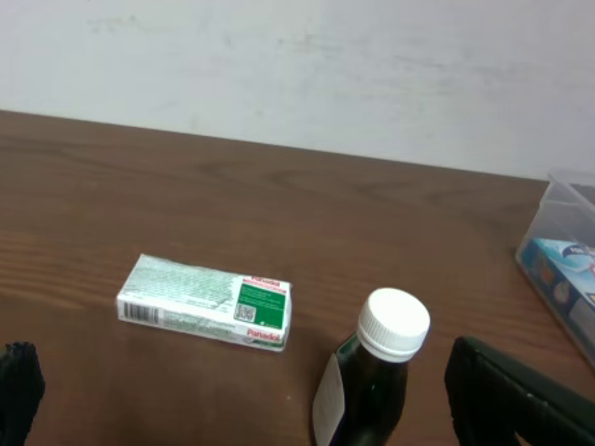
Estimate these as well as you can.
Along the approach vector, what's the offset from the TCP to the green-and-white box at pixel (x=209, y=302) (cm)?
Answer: 17.3 centimetres
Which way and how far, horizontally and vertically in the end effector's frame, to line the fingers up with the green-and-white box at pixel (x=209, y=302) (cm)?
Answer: left by 1.8 centimetres, down by 12.1 centimetres
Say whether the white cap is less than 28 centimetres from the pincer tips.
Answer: yes
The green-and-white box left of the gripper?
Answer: yes
